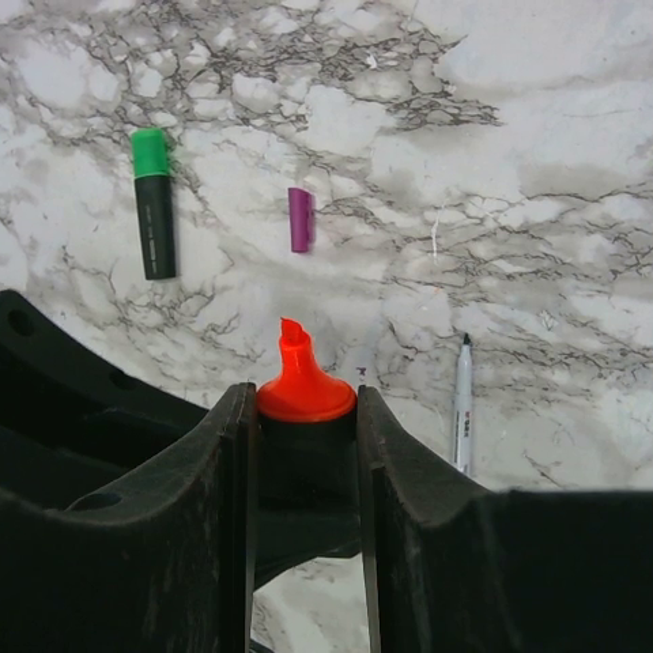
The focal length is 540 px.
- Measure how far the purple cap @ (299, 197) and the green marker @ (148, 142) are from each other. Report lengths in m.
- 0.124 m or so.
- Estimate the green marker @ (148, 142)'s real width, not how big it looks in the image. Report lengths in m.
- I'd put it at 0.025 m.
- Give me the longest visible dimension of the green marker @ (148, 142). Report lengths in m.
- 0.106 m end to end.
